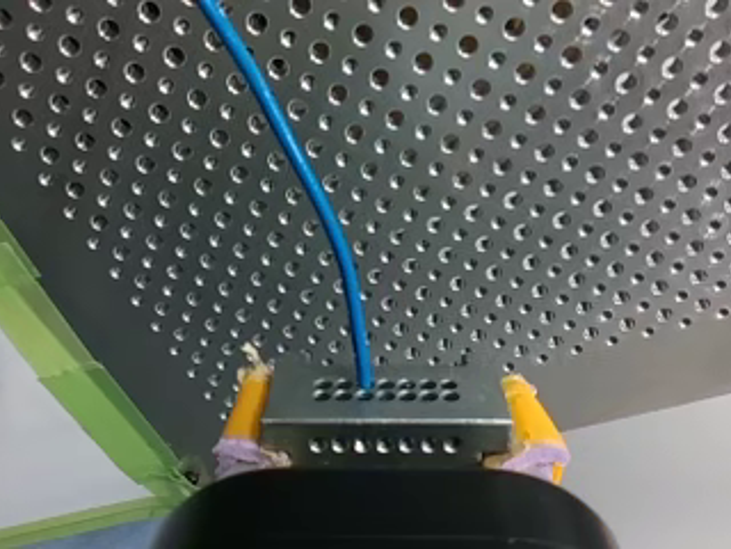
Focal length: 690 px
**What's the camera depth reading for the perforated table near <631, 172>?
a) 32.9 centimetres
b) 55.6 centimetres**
a

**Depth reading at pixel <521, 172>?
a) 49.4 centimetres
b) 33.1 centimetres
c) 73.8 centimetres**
b

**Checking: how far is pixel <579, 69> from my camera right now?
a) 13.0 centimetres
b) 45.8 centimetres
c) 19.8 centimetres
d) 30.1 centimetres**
d

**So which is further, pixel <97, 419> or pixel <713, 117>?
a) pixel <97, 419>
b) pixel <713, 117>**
a

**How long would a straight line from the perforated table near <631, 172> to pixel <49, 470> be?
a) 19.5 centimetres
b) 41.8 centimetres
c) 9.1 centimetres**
b

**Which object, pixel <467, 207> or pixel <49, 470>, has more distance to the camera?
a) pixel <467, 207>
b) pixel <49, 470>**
b

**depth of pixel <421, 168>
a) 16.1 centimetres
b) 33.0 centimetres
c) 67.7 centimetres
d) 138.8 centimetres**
b

